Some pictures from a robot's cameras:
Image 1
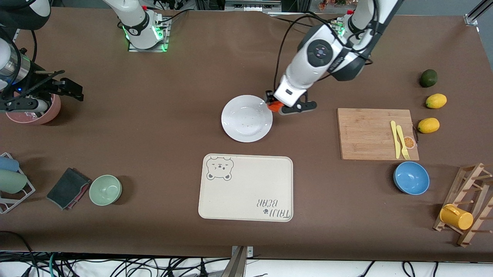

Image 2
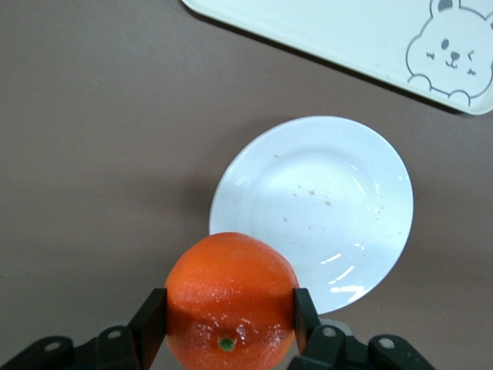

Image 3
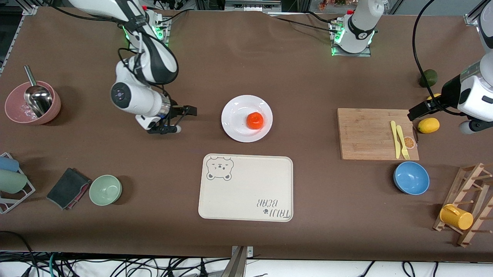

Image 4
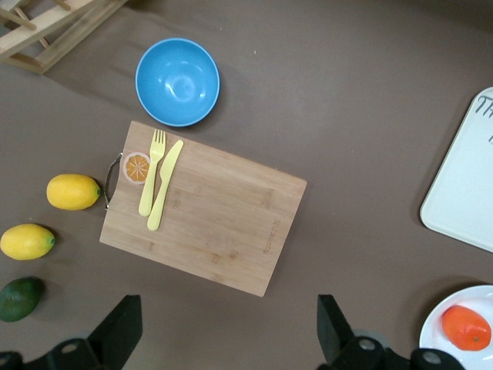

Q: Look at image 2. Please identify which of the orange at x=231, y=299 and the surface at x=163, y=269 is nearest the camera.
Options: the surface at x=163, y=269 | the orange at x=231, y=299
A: the orange at x=231, y=299
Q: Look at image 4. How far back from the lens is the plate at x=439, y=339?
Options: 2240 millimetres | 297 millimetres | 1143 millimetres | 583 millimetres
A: 583 millimetres
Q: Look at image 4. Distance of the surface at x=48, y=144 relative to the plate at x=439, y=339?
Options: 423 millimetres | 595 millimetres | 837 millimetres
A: 837 millimetres
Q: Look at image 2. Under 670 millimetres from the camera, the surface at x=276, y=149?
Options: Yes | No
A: Yes
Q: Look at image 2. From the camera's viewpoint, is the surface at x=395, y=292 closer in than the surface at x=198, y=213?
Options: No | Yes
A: No
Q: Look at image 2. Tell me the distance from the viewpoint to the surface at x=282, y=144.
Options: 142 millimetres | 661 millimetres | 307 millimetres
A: 307 millimetres
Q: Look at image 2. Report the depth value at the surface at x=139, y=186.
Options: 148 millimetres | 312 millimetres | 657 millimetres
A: 312 millimetres
